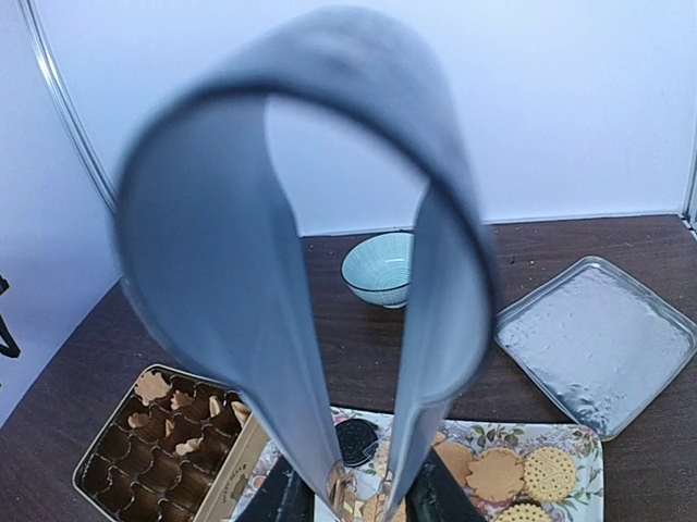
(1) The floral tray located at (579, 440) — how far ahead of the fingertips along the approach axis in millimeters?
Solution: approximately 97 millimetres
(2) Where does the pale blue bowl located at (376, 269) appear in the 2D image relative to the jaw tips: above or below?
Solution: above
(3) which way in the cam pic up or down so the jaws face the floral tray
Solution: down
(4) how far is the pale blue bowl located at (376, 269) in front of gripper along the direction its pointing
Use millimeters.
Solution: approximately 369 millimetres
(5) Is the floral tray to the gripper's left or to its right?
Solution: right
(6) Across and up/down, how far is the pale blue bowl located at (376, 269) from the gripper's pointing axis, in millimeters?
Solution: right by 26 millimetres, down by 117 millimetres
